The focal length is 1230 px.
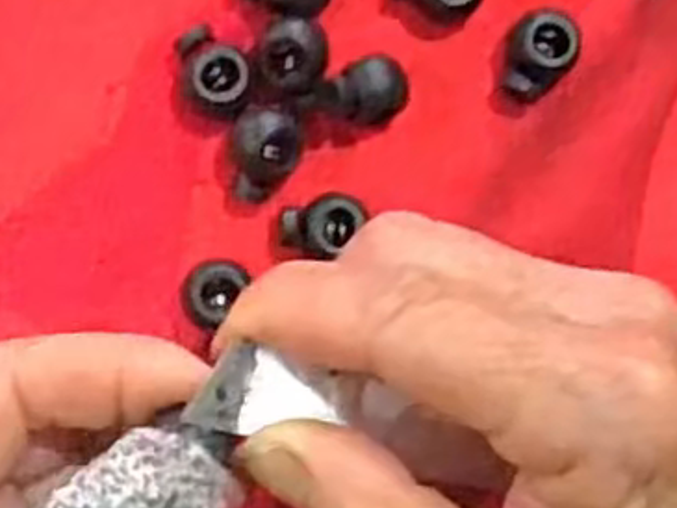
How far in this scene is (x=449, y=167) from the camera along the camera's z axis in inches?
10.99

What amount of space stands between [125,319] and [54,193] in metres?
0.031

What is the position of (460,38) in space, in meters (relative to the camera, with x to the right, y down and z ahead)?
(0.026, -0.047, 0.277)

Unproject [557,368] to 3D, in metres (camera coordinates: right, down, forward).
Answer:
(0.034, 0.018, 0.194)

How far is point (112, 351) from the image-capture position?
0.214 meters

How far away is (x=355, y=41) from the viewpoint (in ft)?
0.898

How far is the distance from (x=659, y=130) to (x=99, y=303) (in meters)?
0.131

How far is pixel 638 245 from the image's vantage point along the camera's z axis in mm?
286

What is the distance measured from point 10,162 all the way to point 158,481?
0.092 meters

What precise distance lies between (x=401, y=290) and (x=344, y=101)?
0.063 meters

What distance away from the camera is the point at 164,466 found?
0.669 feet

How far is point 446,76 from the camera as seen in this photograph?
278 mm

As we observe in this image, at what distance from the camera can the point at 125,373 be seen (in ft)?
0.701

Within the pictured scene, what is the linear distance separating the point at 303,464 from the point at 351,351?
0.022 metres

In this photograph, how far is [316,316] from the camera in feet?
0.690

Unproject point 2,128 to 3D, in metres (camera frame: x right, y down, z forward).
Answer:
(-0.072, -0.027, 0.262)

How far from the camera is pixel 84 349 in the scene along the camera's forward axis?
21.3cm
